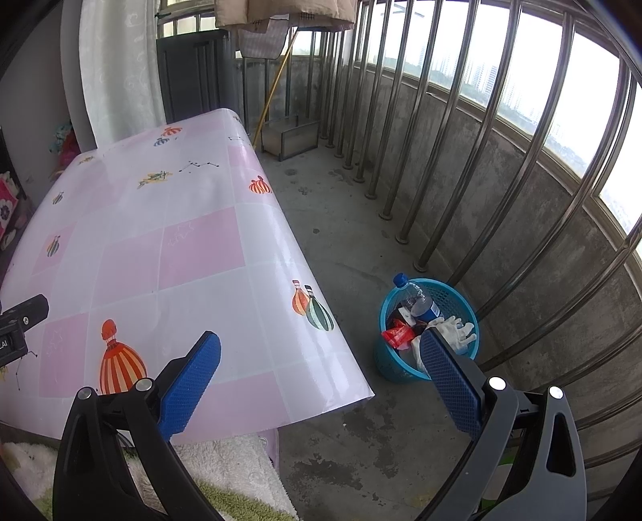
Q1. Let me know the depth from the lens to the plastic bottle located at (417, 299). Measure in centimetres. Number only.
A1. 54.7

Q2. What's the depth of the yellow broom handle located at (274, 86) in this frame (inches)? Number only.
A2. 44.8

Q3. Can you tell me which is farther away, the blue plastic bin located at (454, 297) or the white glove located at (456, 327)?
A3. blue plastic bin

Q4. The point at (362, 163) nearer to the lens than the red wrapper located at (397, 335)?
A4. No

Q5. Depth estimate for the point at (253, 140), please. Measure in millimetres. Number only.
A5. 1336

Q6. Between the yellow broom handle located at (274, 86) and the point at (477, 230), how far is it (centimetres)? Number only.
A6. 128.3

